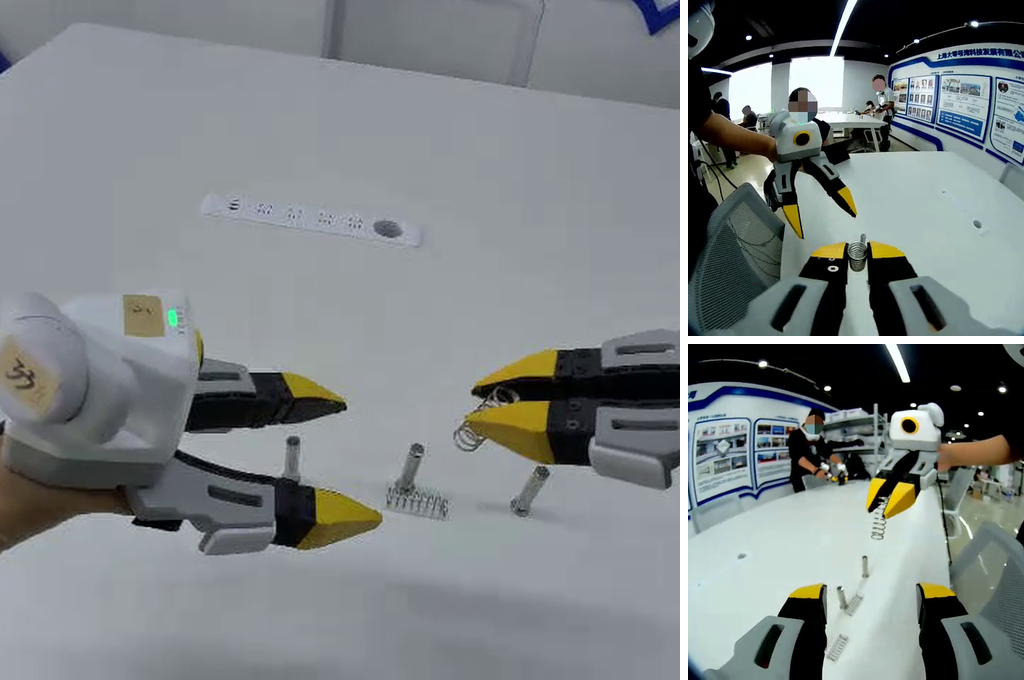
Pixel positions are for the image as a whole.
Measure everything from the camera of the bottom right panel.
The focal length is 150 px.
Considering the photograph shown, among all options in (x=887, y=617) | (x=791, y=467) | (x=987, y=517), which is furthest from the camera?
(x=987, y=517)

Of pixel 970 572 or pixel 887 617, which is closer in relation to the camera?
pixel 887 617

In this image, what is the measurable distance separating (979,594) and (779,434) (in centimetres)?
281.4

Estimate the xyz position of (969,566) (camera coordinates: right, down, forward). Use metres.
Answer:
(0.256, 0.125, 0.248)

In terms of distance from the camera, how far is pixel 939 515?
65.8cm

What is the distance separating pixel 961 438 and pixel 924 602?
19.107 feet

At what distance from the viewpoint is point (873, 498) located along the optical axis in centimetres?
17.3

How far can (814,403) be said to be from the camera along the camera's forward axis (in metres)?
2.465

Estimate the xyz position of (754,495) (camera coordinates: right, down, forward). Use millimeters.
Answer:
(-1551, -254, 1863)

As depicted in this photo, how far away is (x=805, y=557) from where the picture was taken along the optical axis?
15.82 inches

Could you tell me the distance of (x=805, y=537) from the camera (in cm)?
51.3

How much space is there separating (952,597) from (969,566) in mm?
278

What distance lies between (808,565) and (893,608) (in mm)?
242

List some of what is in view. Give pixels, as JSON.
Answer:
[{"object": "held spring", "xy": [879, 525]}]

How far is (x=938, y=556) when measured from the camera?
36.7cm

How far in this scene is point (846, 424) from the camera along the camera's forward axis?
249.1 centimetres

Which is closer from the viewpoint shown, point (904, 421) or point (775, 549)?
point (904, 421)

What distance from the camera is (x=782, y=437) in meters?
2.084
